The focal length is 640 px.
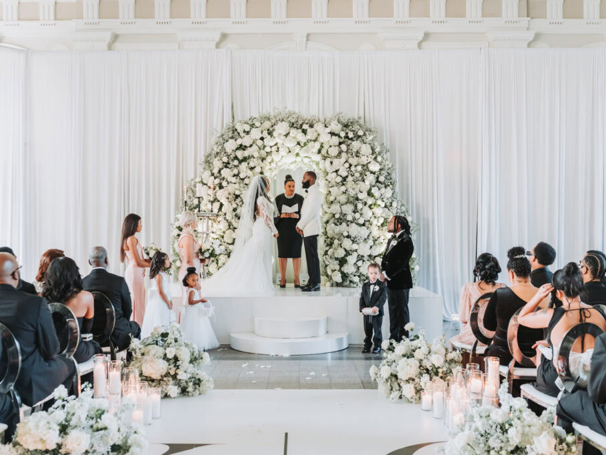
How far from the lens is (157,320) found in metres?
7.86

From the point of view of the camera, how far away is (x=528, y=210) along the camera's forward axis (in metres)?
11.5

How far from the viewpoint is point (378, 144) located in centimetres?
1142

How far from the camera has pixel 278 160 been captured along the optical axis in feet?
36.8

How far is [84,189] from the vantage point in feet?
37.9

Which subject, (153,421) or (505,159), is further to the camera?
(505,159)

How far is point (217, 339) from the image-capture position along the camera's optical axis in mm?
8812

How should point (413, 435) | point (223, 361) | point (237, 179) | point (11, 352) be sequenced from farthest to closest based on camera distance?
point (237, 179), point (223, 361), point (413, 435), point (11, 352)

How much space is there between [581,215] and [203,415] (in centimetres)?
868

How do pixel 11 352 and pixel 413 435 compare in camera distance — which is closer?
pixel 11 352

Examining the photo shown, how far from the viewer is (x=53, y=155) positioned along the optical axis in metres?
11.5

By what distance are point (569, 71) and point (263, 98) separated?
18.0ft

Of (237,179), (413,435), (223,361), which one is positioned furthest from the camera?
(237,179)

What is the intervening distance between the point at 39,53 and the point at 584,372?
10.5 meters

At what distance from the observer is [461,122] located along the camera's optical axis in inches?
464

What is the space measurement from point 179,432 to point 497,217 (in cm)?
818

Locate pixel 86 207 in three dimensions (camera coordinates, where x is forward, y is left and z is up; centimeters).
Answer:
(1156, 394, 36)

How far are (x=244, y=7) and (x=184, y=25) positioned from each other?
118 cm

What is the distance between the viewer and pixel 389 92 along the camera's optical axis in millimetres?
11859

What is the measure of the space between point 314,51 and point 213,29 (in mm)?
2008

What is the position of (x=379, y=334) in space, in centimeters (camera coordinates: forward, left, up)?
(814, -96, -136)

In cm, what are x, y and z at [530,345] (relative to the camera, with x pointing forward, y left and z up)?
(496, -174, -91)

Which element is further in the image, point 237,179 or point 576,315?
point 237,179
